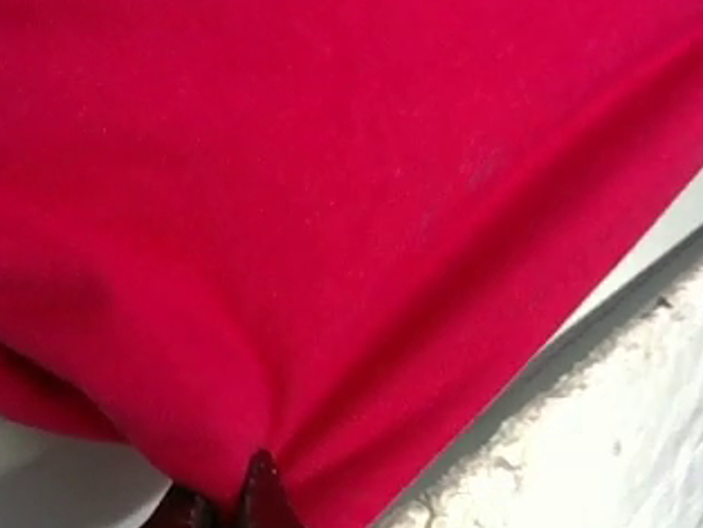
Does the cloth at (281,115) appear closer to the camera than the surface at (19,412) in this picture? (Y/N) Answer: N
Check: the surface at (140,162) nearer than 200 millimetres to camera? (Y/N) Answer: Y
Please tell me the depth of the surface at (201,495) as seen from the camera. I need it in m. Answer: Close to 0.125 metres.
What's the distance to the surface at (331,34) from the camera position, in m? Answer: About 0.156 metres from the camera.
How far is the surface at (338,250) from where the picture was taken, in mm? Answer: Estimated at 162 millimetres.
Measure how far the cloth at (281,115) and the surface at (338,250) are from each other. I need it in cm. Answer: Close to 2.6 centimetres.
